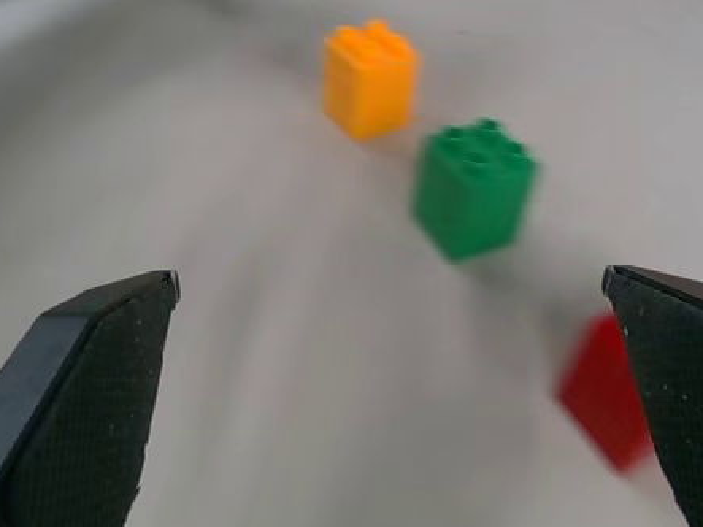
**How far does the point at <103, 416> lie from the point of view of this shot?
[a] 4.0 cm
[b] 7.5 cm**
[b]

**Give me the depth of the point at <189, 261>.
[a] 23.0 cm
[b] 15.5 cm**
[a]

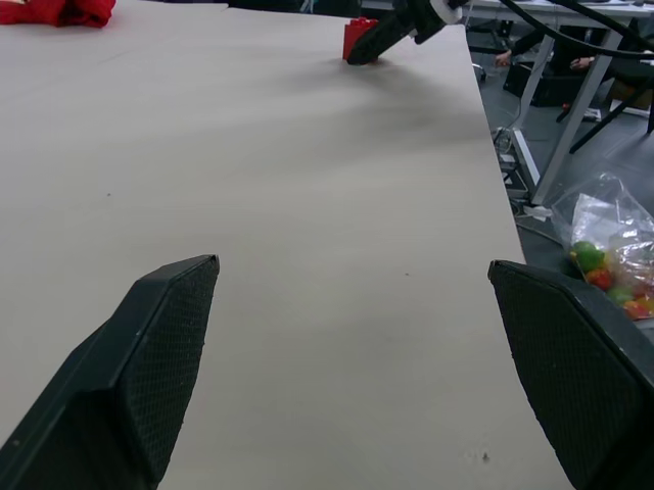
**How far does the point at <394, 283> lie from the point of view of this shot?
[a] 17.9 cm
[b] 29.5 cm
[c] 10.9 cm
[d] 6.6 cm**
[a]

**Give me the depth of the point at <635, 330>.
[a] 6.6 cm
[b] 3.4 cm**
[a]

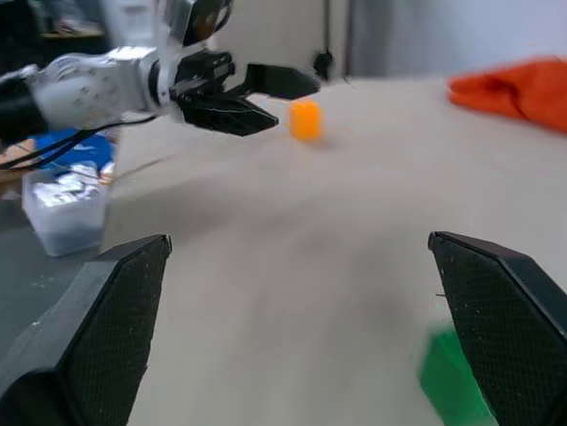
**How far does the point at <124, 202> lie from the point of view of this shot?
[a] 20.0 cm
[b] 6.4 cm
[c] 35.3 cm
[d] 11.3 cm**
[c]

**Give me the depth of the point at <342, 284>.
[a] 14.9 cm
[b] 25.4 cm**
[b]

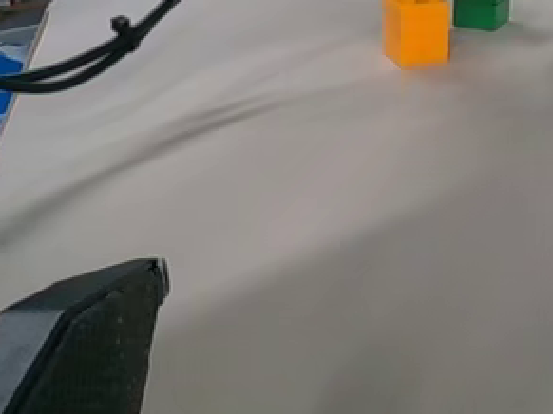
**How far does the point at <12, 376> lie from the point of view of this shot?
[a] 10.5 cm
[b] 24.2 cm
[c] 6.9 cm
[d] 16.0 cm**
[c]

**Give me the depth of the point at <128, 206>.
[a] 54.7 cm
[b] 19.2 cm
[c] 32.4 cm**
[c]

